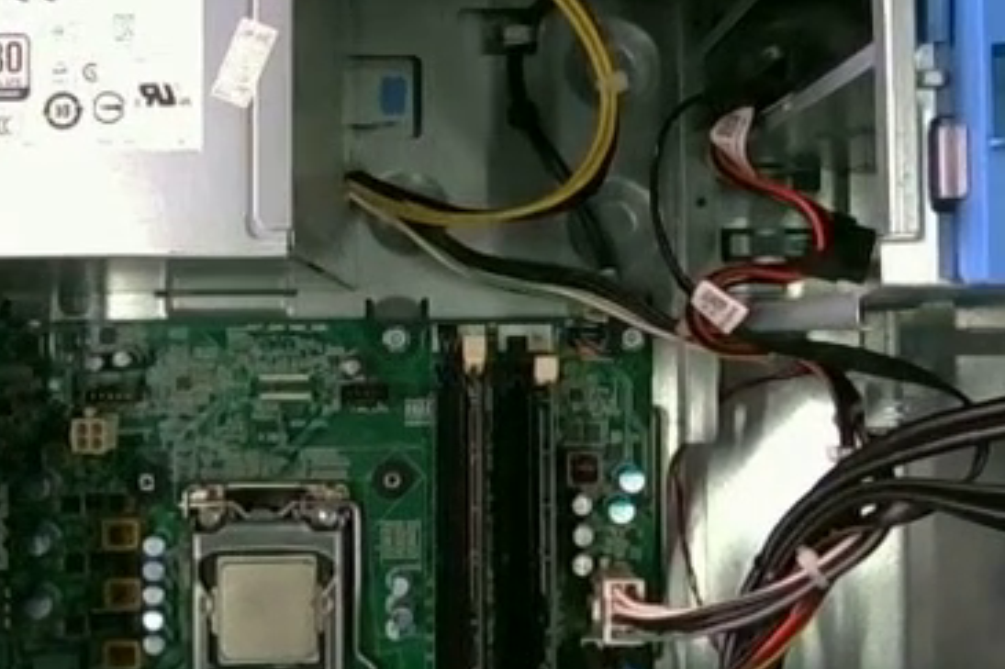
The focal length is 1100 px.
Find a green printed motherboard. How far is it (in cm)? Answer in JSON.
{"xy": [174, 574], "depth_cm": 33.3}
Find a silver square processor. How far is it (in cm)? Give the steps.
Pixel: (268, 618)
Edges: (265, 557), (265, 667)
Size in the image = 667 - 557 = 110 px
Real size ≈ 3.3 cm
Depth = focal length · real size / size in the image = 1100 · 3.3 / 110 = 33.0 cm
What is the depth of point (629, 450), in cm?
33.7
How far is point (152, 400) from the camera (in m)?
0.34
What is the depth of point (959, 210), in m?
0.19
